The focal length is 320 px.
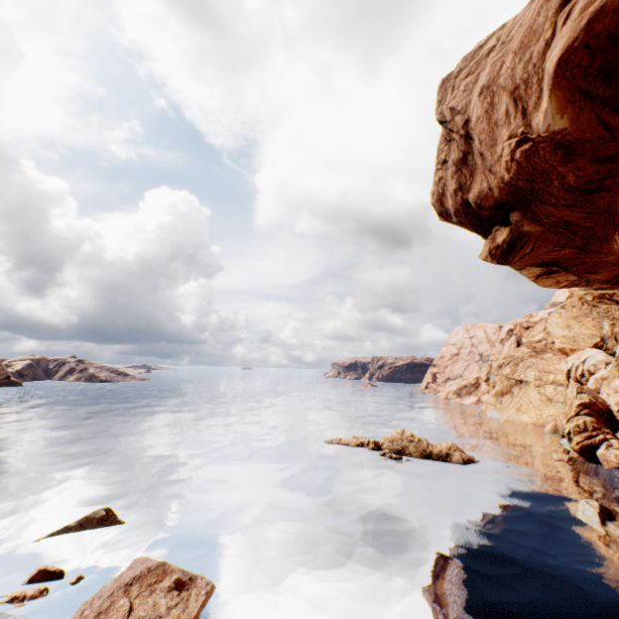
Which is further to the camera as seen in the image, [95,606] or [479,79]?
[479,79]

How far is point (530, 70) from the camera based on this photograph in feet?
48.2

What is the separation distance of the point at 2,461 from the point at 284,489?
28.1m

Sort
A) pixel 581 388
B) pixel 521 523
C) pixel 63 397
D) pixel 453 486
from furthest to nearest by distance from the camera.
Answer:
pixel 63 397
pixel 581 388
pixel 453 486
pixel 521 523

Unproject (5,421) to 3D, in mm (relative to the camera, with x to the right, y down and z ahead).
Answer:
(-47591, 17461, 50004)

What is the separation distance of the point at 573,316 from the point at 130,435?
268 feet

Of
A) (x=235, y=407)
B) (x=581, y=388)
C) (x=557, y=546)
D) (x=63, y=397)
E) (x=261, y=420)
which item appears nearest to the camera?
(x=557, y=546)

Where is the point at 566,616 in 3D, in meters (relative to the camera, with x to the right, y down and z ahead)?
(10.83, 12.92, 13.45)

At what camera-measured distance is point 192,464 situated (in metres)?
31.6

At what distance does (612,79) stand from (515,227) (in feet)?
27.4

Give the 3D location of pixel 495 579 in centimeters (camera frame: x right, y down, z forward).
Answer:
(913, 1327, 1568)

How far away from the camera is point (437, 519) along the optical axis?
70.9ft

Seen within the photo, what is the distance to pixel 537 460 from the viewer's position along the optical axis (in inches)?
1416

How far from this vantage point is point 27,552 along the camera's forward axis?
1697 centimetres

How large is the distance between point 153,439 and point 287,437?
17.2m

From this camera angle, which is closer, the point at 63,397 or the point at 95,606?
the point at 95,606

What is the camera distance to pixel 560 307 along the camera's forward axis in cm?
6808

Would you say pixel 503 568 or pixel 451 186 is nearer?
pixel 503 568

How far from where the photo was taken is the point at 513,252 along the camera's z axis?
2095 cm

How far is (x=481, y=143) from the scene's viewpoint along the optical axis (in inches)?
751

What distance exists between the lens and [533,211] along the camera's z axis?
18157 mm

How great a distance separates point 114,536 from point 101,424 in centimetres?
3773

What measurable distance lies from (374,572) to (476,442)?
34.4 meters
